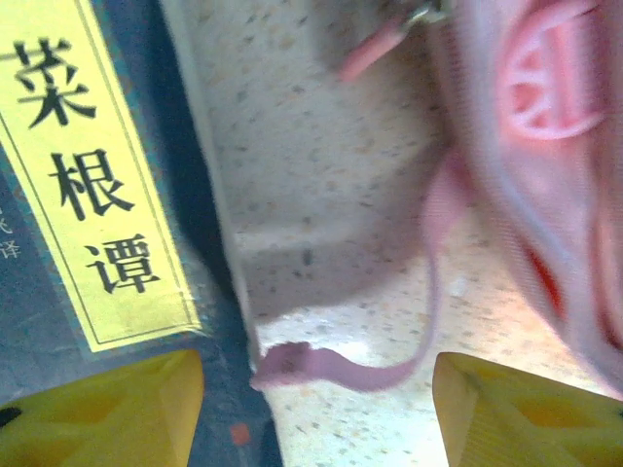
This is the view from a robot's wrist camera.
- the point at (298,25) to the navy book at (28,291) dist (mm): 101
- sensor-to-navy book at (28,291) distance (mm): 94
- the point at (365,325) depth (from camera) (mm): 141
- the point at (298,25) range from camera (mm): 109
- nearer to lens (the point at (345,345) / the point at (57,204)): point at (57,204)
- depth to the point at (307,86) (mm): 114
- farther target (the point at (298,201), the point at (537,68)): point at (298,201)
